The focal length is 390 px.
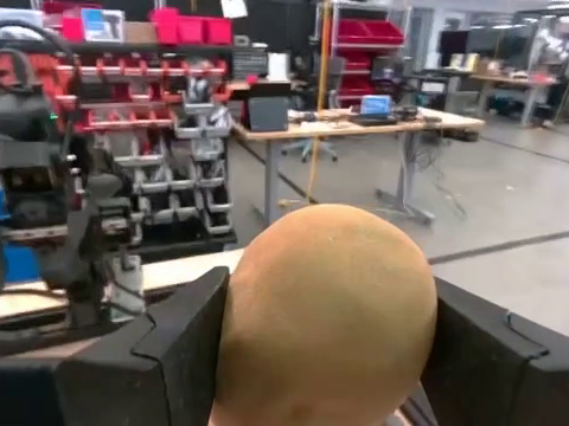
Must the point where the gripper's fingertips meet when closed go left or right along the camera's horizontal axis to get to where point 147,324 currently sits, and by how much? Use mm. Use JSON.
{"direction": "left", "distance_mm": 32}

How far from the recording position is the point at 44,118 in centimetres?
39.7

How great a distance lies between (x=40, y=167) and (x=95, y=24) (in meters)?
1.765

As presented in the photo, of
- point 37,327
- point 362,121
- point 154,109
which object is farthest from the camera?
point 362,121

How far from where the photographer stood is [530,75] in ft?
17.857

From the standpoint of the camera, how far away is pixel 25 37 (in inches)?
79.56

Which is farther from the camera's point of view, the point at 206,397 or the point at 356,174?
the point at 356,174

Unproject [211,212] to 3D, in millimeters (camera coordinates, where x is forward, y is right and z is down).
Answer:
(2253, -432, -3)

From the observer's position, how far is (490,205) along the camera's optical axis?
3302 millimetres

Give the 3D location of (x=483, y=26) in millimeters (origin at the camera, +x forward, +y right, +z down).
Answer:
(5220, 2683, -2526)

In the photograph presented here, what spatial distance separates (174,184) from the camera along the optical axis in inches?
82.70

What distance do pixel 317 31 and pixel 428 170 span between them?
2.207 meters

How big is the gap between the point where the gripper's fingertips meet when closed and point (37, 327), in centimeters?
60.6

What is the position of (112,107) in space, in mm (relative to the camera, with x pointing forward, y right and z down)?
(1955, -897, -551)

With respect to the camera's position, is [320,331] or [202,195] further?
[202,195]

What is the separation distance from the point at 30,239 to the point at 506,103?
22.161 ft

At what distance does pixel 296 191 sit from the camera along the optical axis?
346.9 centimetres

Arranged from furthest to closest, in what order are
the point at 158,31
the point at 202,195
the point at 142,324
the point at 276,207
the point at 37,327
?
the point at 276,207 → the point at 202,195 → the point at 158,31 → the point at 37,327 → the point at 142,324

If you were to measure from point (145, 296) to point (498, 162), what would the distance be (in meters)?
4.754

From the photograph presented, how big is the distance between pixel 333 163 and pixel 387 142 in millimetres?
1278

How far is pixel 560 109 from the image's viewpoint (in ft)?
18.404

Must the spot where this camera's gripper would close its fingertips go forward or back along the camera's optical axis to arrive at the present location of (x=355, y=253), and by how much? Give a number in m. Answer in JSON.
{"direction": "back", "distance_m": 0.029}

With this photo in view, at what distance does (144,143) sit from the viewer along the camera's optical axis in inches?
81.68

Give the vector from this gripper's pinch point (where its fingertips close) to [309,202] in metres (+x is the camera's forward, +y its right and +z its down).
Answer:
(3.136, 0.205, -0.104)

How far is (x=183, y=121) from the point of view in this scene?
2.059 meters

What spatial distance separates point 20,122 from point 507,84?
21.807ft
